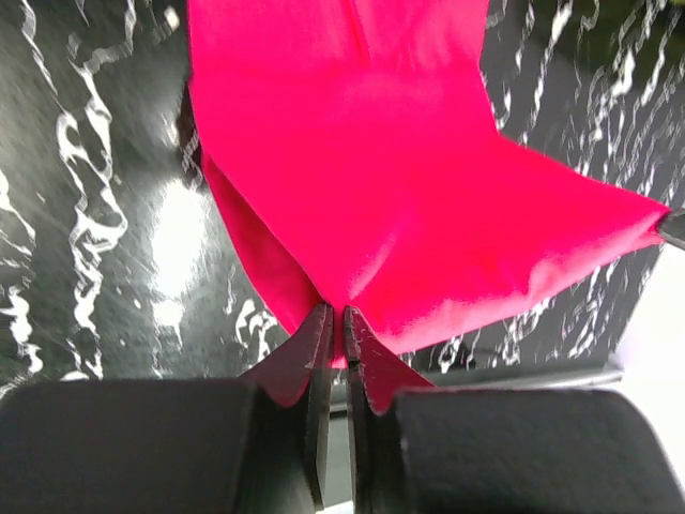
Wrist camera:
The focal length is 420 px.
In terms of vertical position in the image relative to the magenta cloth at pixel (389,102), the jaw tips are further down.
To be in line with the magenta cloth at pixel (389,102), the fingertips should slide 3 centimetres to the right.
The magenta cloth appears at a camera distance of 28 centimetres.
